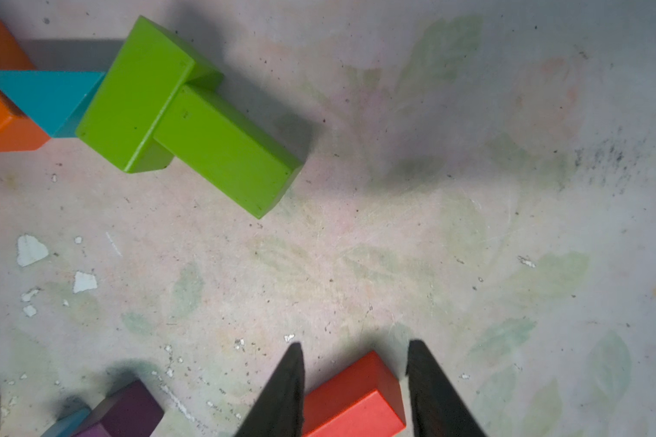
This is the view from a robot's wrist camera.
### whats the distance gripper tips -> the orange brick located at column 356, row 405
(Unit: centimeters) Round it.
9 centimetres

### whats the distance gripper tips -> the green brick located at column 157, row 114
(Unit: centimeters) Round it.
12 centimetres

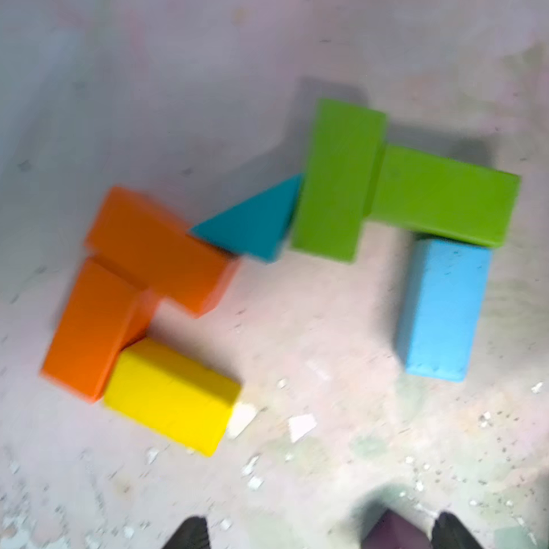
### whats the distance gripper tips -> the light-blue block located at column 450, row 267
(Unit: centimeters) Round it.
11 centimetres

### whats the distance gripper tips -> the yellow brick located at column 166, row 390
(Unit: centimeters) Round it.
11 centimetres

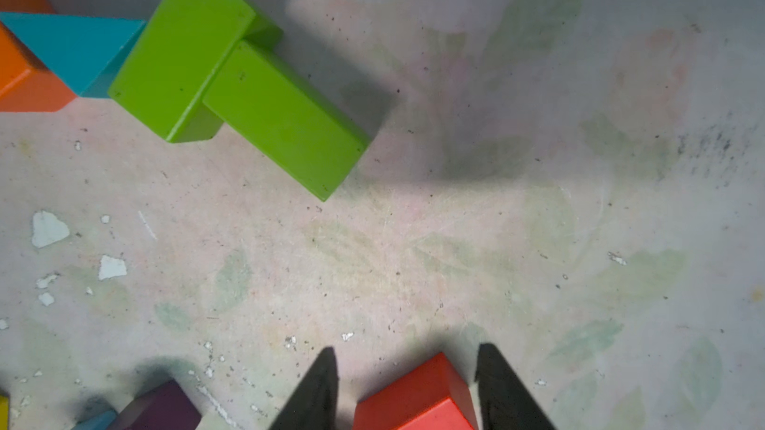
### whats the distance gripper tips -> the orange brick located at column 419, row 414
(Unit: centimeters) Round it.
8 centimetres

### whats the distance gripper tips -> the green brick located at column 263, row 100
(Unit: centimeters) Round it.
10 centimetres

